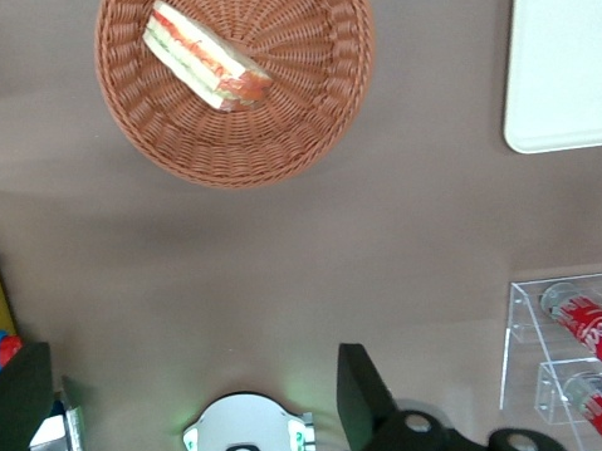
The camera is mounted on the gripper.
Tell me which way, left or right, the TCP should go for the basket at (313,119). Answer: right
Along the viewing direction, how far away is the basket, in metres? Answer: approximately 0.562 metres
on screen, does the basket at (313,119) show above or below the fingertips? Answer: above
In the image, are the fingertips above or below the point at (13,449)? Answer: above
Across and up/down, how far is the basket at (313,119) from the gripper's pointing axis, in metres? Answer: right: 0.105 metres; up: 0.071 metres
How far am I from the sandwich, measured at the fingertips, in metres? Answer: approximately 0.352 metres
